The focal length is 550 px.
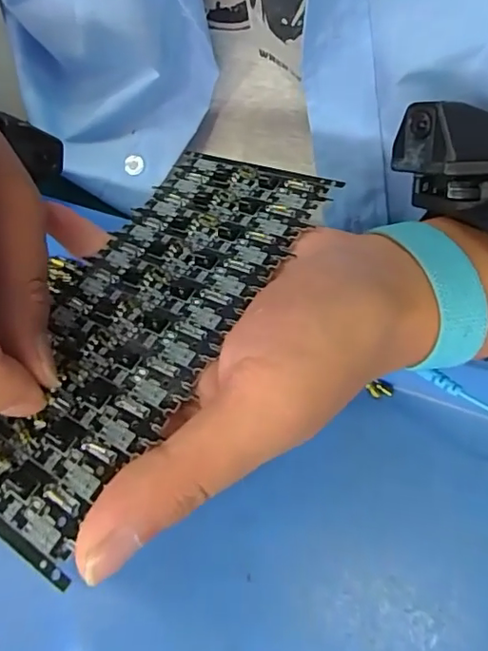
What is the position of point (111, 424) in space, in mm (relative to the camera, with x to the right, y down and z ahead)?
(-41, 29, 176)

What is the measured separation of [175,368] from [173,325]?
0.018m

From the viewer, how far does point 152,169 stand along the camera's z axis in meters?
0.307

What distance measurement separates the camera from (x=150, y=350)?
19.0cm

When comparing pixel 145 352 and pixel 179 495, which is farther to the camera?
pixel 145 352

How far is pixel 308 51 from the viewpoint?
0.747ft

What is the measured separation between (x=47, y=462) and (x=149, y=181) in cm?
18.3

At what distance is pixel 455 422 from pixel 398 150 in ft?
0.412

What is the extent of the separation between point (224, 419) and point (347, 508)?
126 millimetres

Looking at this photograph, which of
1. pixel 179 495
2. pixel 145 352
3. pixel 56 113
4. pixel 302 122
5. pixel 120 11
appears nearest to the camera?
pixel 179 495

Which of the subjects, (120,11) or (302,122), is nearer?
(120,11)

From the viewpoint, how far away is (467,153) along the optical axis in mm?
200

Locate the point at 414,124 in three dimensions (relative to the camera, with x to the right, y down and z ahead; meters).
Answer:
(0.067, -0.080, 0.207)

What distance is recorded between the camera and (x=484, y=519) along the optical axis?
0.822ft

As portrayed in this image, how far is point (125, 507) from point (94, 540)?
1.0cm

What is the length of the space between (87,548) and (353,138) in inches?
8.36

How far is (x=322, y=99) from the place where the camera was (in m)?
0.254

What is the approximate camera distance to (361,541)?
0.250 metres

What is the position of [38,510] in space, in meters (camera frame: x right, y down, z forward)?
(-0.058, 0.050, 0.165)

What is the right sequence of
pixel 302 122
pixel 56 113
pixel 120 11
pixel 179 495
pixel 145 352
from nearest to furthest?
pixel 179 495 < pixel 145 352 < pixel 120 11 < pixel 302 122 < pixel 56 113

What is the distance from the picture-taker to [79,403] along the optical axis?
7.18 inches

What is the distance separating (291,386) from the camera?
0.507ft
